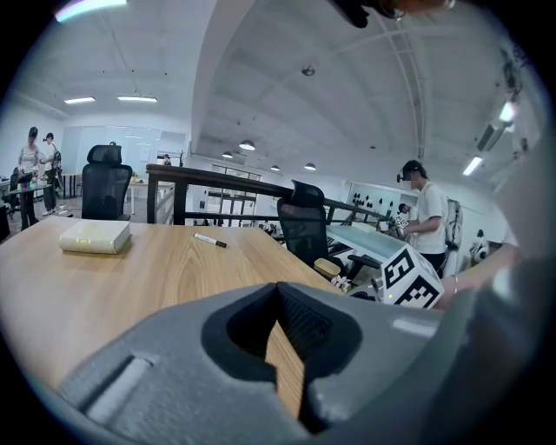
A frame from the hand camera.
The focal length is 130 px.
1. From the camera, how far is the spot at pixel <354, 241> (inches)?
39.0
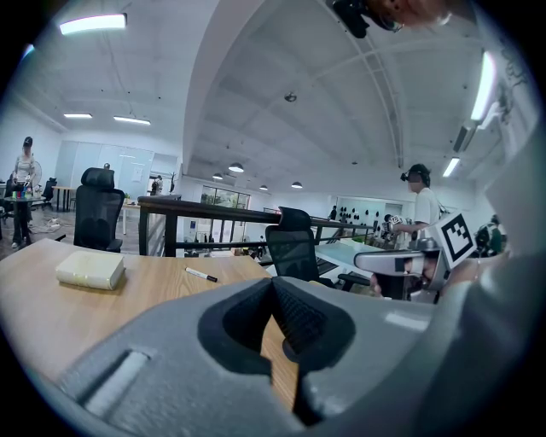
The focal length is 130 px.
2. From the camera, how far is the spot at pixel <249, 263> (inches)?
25.3
